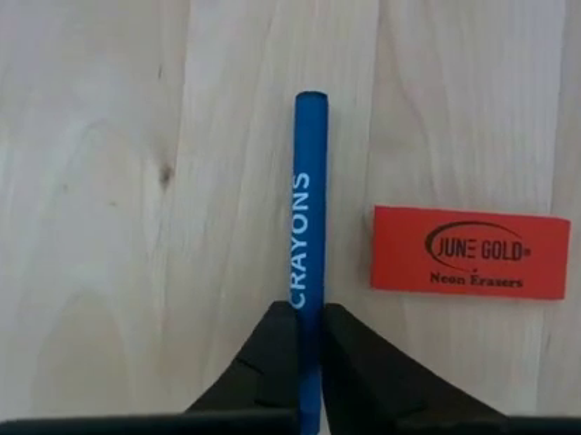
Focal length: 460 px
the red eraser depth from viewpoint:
3.9 inches
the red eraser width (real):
0.7 inches
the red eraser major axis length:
1.7 inches
